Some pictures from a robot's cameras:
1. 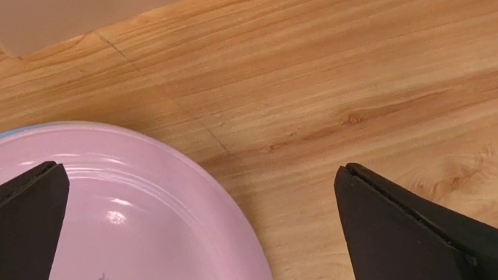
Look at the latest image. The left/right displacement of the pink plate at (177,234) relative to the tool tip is 0.5 inches to the left.
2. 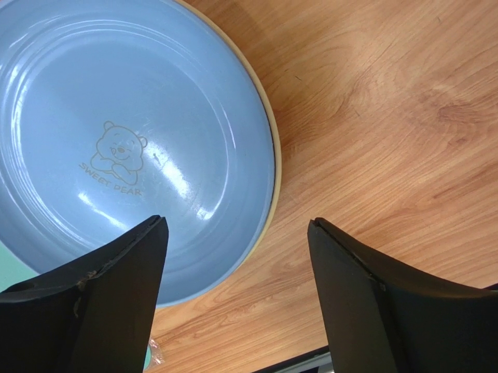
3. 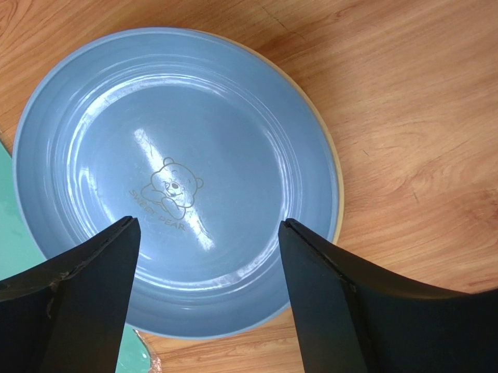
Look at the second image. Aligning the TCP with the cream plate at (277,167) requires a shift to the right.
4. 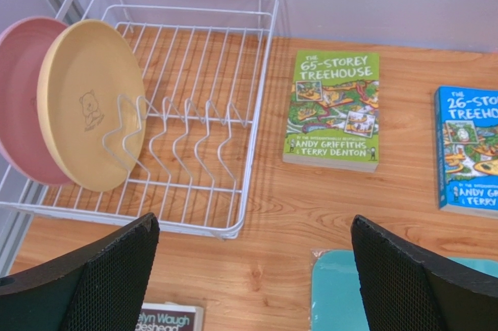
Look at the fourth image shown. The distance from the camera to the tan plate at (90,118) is 15.8 inches.
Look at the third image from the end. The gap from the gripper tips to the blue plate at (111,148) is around 4.4 inches.
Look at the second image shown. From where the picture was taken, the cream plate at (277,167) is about 7.2 inches away.
